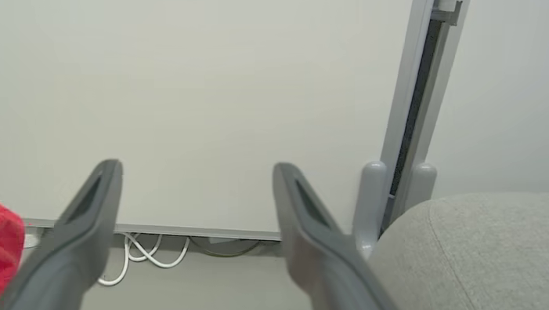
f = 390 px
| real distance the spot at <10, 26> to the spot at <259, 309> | 63.7 cm |
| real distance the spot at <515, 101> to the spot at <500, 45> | 9.7 cm |
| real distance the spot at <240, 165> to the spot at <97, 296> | 35.8 cm |
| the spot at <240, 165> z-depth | 68.6 cm |
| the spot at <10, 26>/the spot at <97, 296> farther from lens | the spot at <97, 296> |
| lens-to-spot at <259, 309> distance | 68.8 cm |
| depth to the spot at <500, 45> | 61.3 cm |
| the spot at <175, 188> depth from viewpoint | 70.1 cm |
